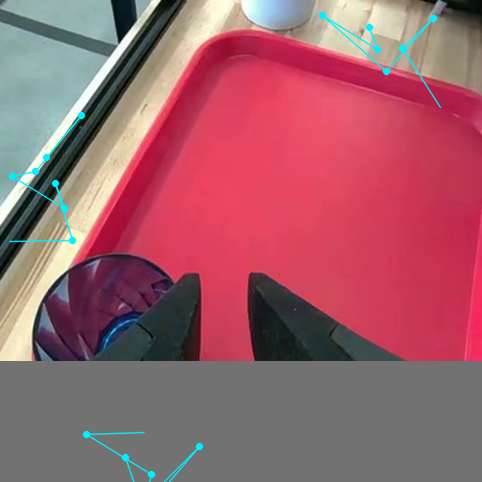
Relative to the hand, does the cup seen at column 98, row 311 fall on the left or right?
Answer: Left
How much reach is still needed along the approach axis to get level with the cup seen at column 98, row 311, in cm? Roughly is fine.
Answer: Roughly 13 centimeters
